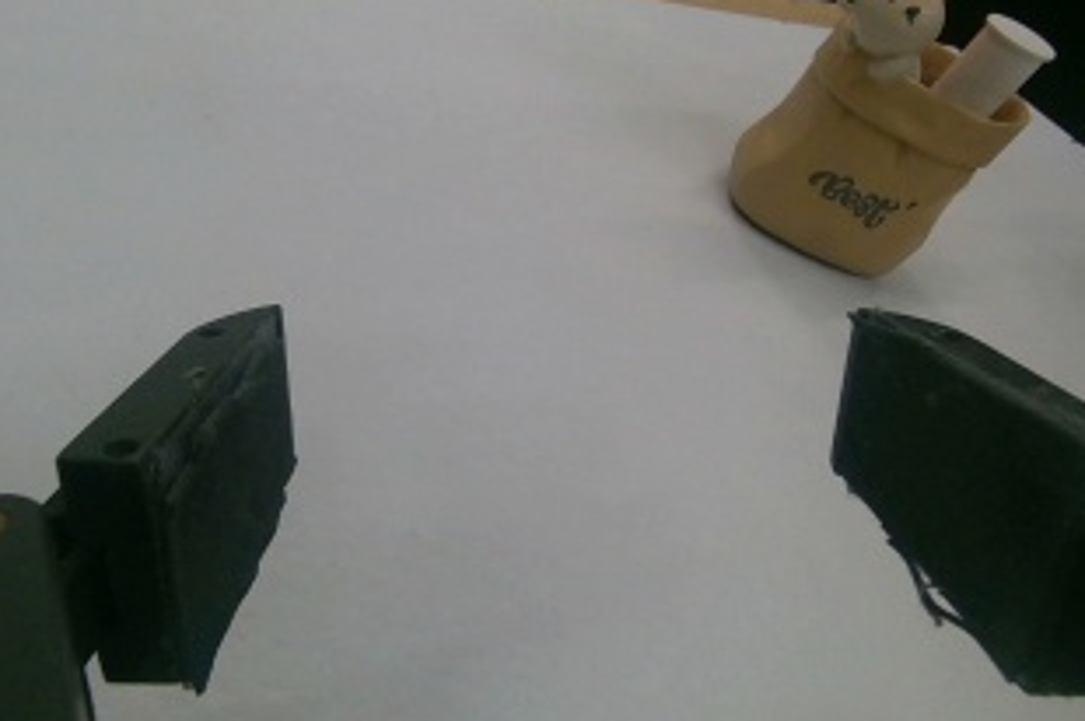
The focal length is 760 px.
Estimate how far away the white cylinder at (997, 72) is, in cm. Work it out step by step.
True span ≈ 2.3 cm
Edges: (967, 48), (1016, 87)
Apparent span = √((1016 - 967)² + (87 - 48)²) = 63 px
Distance from the camera = focal length × true span / apparent span = 760 × 2.3 / 63 = 27.7 cm
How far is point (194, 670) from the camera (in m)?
0.069
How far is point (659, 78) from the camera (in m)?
0.393
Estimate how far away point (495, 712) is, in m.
0.154
